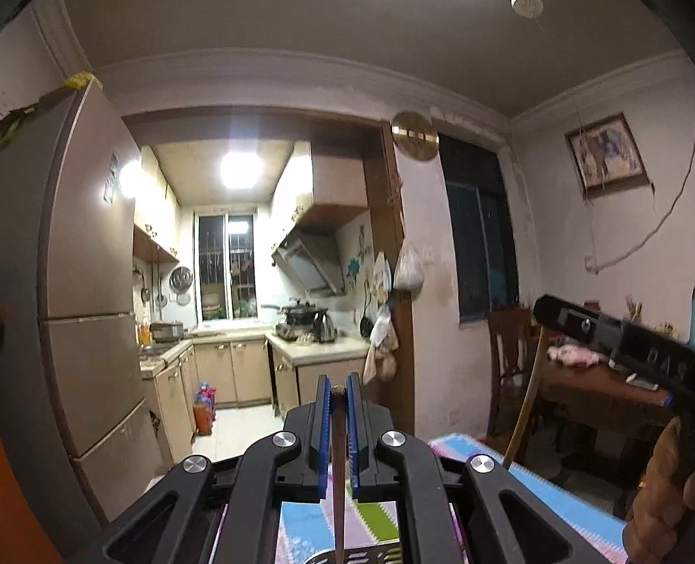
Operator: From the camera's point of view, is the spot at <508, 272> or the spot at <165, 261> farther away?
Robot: the spot at <165, 261>
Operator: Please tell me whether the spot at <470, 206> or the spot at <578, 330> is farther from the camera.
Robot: the spot at <470, 206>
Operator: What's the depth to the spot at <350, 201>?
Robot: 1.77 m
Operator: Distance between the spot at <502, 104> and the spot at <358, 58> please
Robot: 1.25 m
